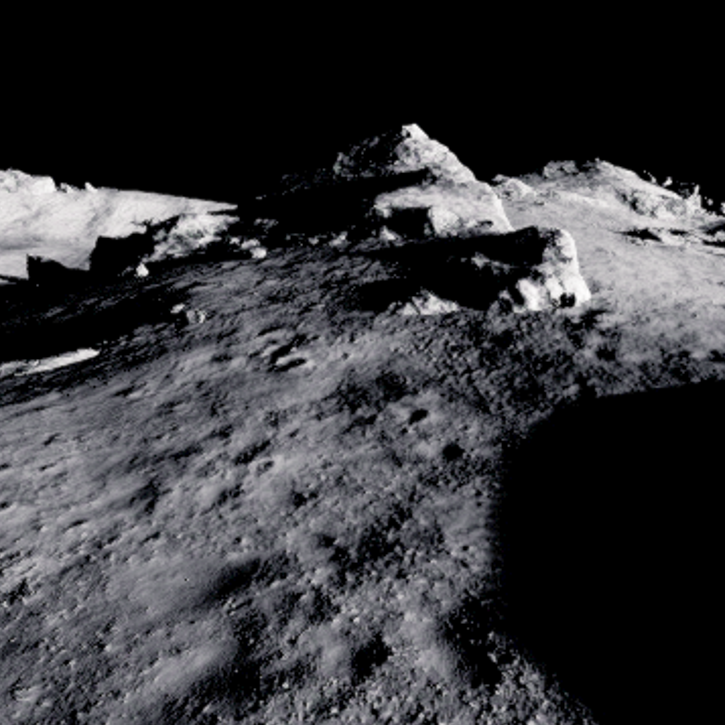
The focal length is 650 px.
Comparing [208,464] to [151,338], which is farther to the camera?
[151,338]

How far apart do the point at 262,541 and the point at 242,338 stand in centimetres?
1118

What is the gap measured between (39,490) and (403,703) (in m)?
6.57

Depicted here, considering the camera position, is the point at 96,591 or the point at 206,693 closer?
the point at 206,693

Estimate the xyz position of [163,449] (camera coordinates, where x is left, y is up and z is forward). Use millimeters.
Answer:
(3485, -1528, 10980)

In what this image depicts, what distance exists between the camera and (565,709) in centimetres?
546

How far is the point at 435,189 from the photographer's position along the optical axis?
131 feet

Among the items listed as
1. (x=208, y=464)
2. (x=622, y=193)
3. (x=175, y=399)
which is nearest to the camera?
(x=208, y=464)

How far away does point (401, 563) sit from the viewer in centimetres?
770

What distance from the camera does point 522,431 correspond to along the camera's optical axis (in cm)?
1252

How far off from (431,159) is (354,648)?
4971 centimetres

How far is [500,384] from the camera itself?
49.9 ft

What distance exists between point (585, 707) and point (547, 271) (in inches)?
739

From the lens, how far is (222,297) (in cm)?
2377

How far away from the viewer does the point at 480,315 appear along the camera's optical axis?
836 inches

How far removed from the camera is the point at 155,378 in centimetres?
1513

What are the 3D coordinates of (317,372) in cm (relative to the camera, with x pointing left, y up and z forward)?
(113, -27, 1586)

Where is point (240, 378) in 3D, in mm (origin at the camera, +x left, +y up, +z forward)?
(2942, -407, 15320)

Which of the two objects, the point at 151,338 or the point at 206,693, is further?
the point at 151,338

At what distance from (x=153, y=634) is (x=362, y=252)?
2637 centimetres

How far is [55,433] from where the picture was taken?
11679 millimetres

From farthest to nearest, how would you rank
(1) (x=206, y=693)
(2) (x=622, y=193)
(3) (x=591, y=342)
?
(2) (x=622, y=193)
(3) (x=591, y=342)
(1) (x=206, y=693)

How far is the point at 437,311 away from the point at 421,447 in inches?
412
